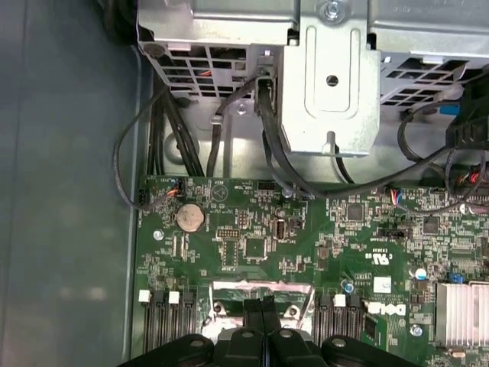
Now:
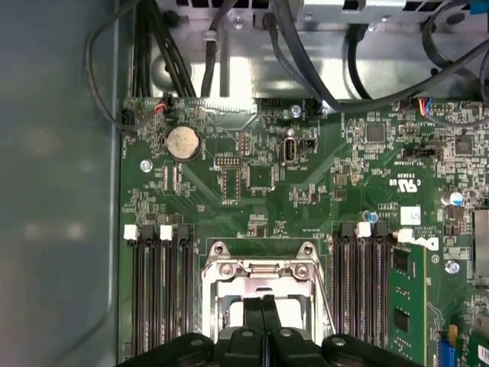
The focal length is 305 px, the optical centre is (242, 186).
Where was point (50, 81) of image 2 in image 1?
[89, 195]
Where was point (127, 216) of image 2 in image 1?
[141, 277]
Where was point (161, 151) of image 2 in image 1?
[171, 223]
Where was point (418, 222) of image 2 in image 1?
[388, 291]
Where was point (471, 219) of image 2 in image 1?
[434, 289]
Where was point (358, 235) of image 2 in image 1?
[335, 305]
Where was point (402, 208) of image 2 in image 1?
[375, 278]
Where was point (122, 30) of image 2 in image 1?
[141, 116]
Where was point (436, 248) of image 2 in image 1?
[403, 314]
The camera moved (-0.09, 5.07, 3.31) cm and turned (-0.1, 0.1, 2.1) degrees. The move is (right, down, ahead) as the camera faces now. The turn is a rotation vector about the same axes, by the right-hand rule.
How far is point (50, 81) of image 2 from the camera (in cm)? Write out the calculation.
Same point in image 1: (89, 195)
Lens distortion: small
Corrected for the turn = (89, 195) rotated by (0.1, -0.1, -2.1) degrees = (89, 200)
Parallax in y = 200 − 81 = 119 px
Pixels from centre = 200 − 186 = 14 px
Depth = (focal length × move down − pixels from centre × move ahead) ÷ parallax = (305 × 5.07 − 14 × 3.31) ÷ 119 = (1546.35 − 46.34) ÷ 119 = 1500.01 ÷ 119 = 12.6 cm
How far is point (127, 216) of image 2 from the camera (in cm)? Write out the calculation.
Same point in image 1: (141, 277)
Lens distortion: small
Corrected for the turn = (141, 277) rotated by (0.1, -0.1, -2.1) degrees = (144, 280)
Parallax in y = 280 − 216 = 64 px
Pixels from centre = 280 − 186 = 94 px
Depth = (focal length × move down − pixels from centre × move ahead) ÷ parallax = (305 × 5.07 − 94 × 3.31) ÷ 64 = (1546.35 − 311.14) ÷ 64 = 1235.21 ÷ 64 = 19.3 cm
